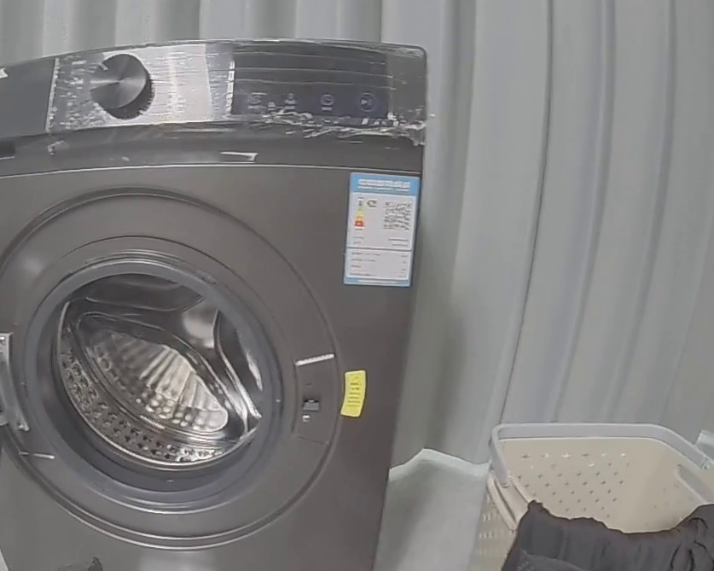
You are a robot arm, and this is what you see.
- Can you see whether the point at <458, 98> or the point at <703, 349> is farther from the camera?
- the point at <703, 349>
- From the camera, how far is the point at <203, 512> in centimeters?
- about 48.7 cm
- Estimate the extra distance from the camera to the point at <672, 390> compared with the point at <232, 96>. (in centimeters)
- about 75.9 cm
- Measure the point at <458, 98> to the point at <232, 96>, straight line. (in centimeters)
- about 70.5 cm
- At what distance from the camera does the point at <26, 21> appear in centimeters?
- about 79.3 cm
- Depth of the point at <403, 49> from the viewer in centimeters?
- about 41.3 cm
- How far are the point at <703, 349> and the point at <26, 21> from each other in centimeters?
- about 204.7 cm
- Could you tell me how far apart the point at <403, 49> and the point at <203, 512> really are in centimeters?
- about 56.9 cm
